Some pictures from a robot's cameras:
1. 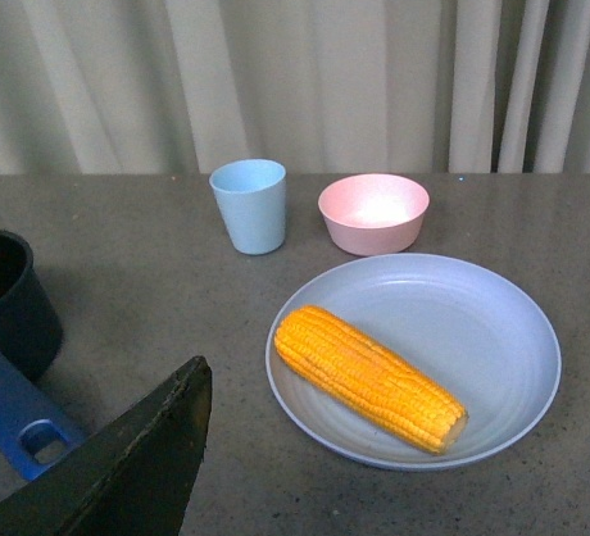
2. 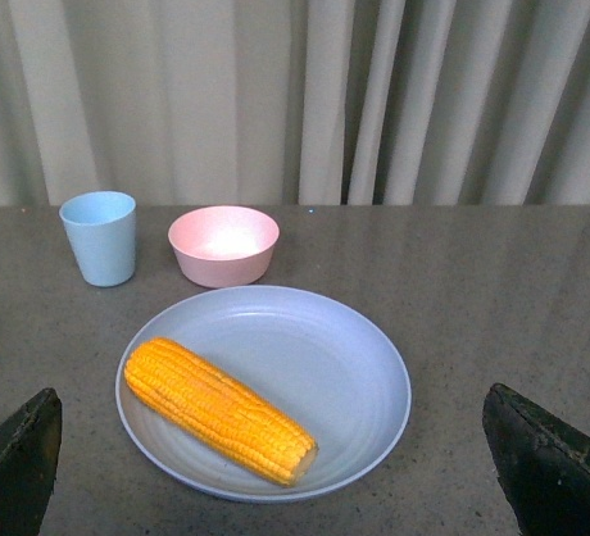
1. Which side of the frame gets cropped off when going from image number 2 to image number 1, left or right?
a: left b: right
b
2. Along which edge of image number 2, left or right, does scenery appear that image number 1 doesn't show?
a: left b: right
b
